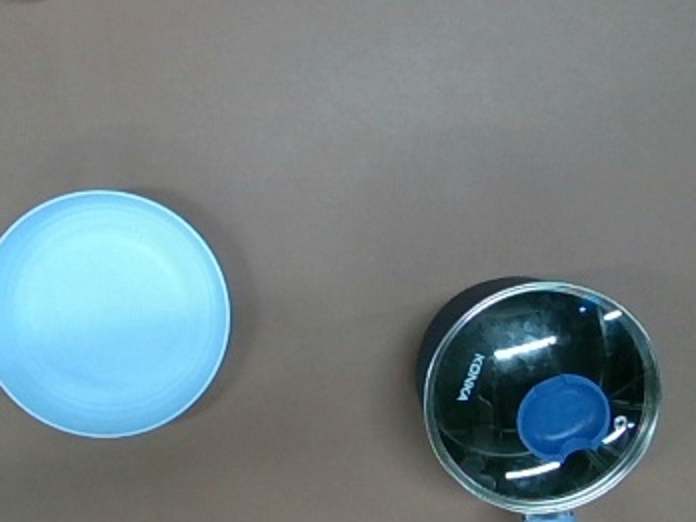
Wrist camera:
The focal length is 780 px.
Looking through the camera, pixel [663, 349] is about 65 cm away.
The range from the camera to pixel [207, 511] is 64 cm.
The camera is separated from pixel [535, 507] by 56 cm.
The camera is separated from pixel [185, 45] by 60 cm.
